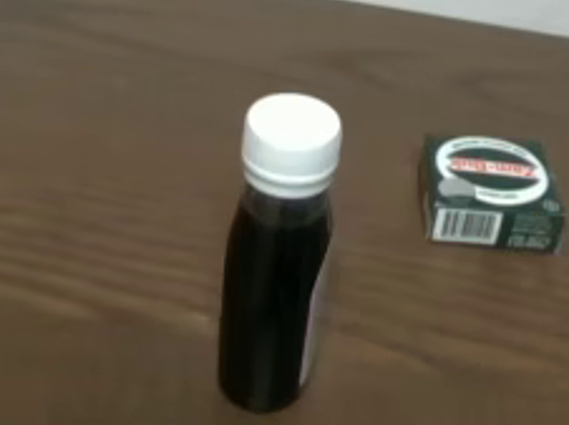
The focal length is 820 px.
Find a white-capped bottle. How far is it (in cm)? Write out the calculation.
Location: (280, 285)
Edge pixels: (228, 246), (325, 259)
Size in the image = √((325 − 228)² + (259 − 246)²) = 98 px
Physical size ≈ 3.2 cm
Distance = focal length × physical size ÷ size in the image = 820 × 3.2 ÷ 98 = 26.8 cm
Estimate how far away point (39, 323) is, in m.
0.31
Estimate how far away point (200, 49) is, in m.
0.52
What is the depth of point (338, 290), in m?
0.35
